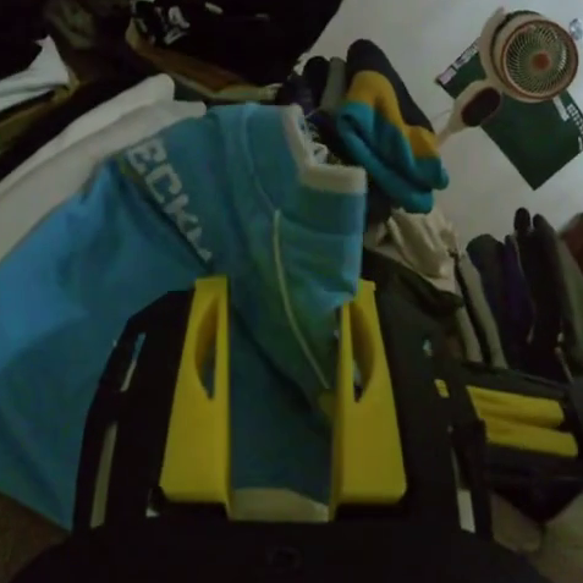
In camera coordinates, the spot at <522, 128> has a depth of 210.2 centimetres.
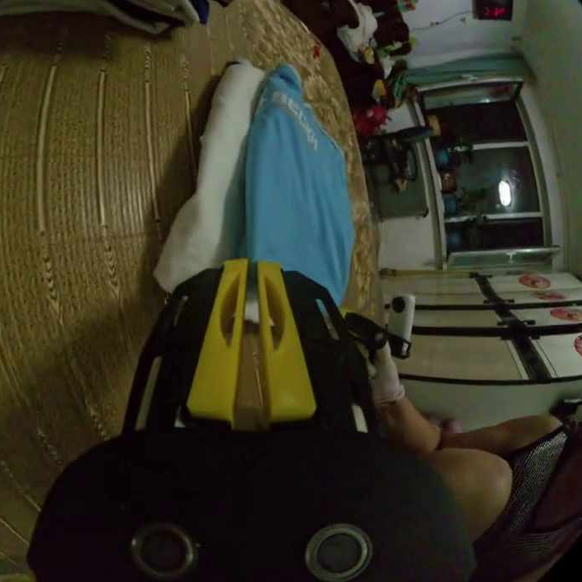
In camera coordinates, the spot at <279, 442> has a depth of 5.2 centimetres.
